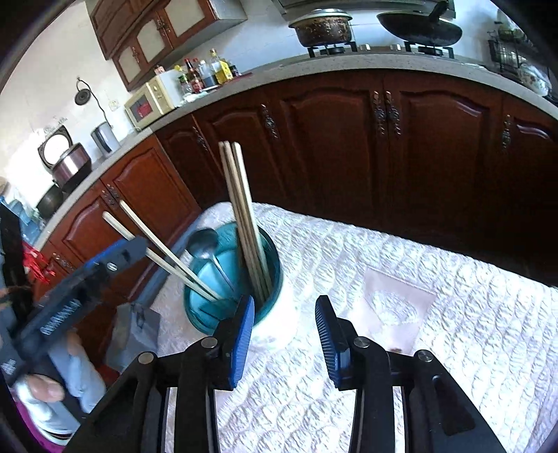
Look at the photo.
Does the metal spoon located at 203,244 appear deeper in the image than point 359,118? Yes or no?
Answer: No
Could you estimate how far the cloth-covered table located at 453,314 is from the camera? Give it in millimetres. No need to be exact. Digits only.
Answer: 197
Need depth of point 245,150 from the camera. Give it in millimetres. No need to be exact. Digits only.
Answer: 865
